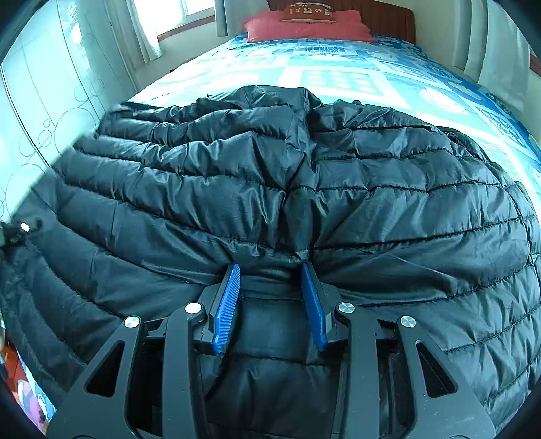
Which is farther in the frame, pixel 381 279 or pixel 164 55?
pixel 164 55

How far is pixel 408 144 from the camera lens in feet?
0.455

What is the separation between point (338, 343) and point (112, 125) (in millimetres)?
258

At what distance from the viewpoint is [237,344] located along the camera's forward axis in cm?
9.7

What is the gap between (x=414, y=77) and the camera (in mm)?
368

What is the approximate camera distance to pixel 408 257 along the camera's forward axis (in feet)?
0.347

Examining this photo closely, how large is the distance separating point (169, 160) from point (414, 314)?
189 millimetres

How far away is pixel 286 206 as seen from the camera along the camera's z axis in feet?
0.401

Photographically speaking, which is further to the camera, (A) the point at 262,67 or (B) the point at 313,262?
(A) the point at 262,67

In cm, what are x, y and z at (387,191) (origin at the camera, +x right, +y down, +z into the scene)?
(7.5, -1.8, 11.9)

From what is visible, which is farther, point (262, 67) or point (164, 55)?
point (164, 55)

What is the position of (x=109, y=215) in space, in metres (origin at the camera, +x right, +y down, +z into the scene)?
(-0.121, -0.003, 0.121)

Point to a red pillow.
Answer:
(304, 25)

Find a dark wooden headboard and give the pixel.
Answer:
(388,17)

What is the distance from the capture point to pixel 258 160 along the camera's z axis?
126 millimetres

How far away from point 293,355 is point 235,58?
87.1 cm

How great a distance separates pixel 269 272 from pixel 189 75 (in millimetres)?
737

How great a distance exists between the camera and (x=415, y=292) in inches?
3.97

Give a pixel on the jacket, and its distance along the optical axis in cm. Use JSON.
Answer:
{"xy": [372, 202], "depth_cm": 11.8}

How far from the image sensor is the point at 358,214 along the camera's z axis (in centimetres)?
11.7
